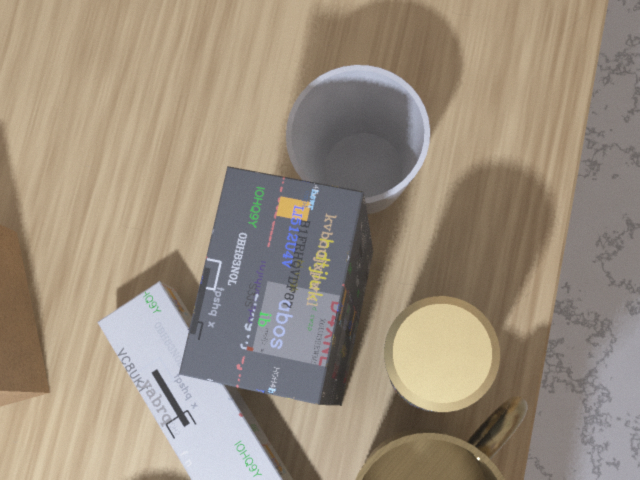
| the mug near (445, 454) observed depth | 53.5 centimeters |
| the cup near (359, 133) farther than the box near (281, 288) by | 17.2 centimeters |
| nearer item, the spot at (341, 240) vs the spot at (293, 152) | the spot at (341, 240) |
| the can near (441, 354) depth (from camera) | 41.7 centimeters |
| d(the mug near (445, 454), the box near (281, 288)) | 19.1 centimeters |
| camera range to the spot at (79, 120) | 59.6 centimeters |
